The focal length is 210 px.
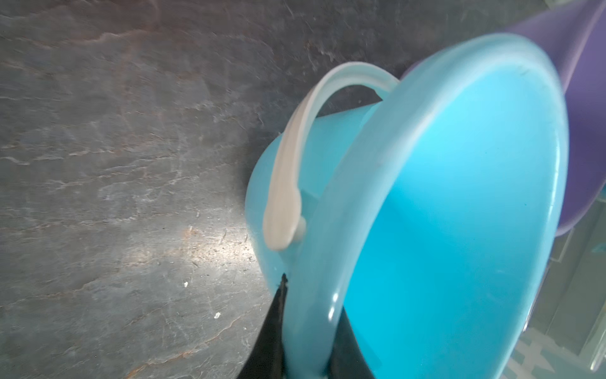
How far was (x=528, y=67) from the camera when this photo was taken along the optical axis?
80 mm

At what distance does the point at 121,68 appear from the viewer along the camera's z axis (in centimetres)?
17.5

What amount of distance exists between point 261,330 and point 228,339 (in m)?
0.279

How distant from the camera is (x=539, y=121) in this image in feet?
0.339

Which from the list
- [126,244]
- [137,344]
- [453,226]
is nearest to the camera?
[453,226]

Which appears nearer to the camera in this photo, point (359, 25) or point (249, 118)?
point (249, 118)

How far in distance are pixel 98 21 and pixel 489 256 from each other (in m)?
0.351

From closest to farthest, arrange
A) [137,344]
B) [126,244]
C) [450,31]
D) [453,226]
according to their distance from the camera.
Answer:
[453,226]
[126,244]
[137,344]
[450,31]

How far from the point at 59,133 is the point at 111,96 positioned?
0.152 feet

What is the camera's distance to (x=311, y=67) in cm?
24.2

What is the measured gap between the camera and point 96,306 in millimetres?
207

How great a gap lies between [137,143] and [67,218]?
83 millimetres

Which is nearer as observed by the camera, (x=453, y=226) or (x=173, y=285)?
(x=453, y=226)

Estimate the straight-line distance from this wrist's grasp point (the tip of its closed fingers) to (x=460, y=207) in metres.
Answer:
0.157

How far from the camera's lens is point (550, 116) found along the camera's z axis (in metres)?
0.099

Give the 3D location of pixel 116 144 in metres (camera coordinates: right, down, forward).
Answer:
(-0.166, -0.032, 0.185)

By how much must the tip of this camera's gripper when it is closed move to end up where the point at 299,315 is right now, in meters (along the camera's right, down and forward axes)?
(-0.002, -0.014, -0.033)

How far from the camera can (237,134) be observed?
22.5cm

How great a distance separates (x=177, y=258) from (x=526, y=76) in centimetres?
29.3

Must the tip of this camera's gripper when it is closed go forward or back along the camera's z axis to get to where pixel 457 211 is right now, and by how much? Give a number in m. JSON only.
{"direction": "forward", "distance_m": 0.085}

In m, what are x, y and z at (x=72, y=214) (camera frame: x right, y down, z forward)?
(-0.203, 0.025, 0.184)

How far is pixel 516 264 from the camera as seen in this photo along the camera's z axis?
0.517ft

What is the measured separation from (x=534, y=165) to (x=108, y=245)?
338 mm

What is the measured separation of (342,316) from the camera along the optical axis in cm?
6.7

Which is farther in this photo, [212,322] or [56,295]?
[212,322]

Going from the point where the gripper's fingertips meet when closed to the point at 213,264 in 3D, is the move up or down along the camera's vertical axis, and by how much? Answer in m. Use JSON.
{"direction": "down", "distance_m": 0.038}

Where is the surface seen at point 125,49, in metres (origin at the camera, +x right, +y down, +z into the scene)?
(-0.148, -0.104, 0.173)
